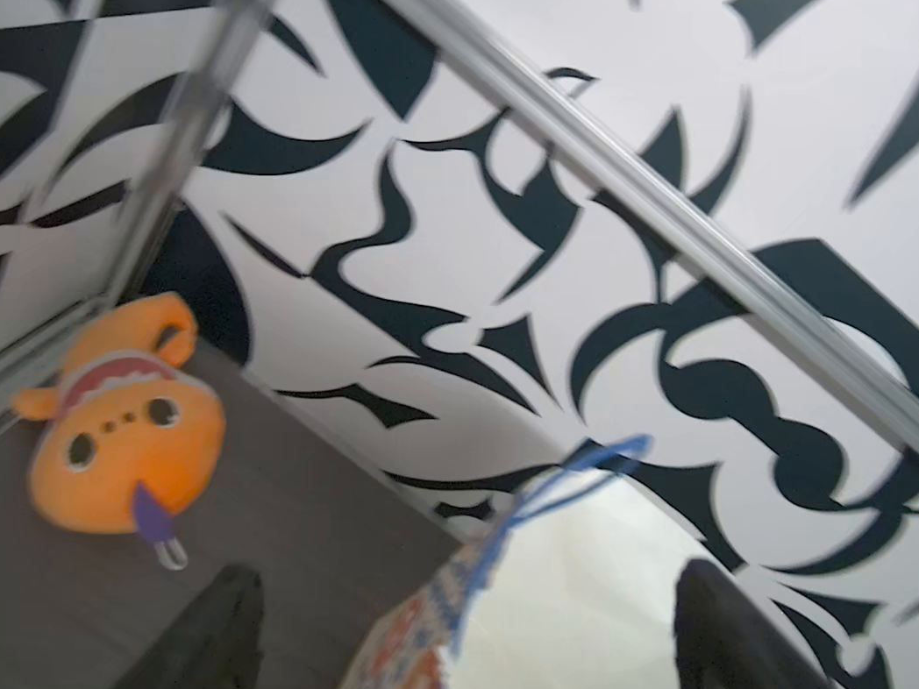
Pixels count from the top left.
In the photo, the orange plush toy @ (x=128, y=447) is found to the left of the gripper.
Along the gripper's pointing direction, the orange plush toy @ (x=128, y=447) lies ahead of the fingertips by 24.1 centimeters.
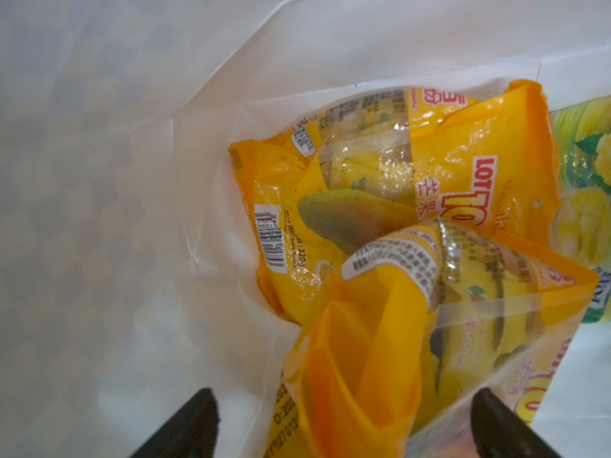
In the photo, the orange-yellow packet @ (x=403, y=156) is found to the right of the gripper.
Along the gripper's pointing direction, the orange-yellow packet @ (x=403, y=156) lies ahead of the fingertips by 8.6 centimeters.
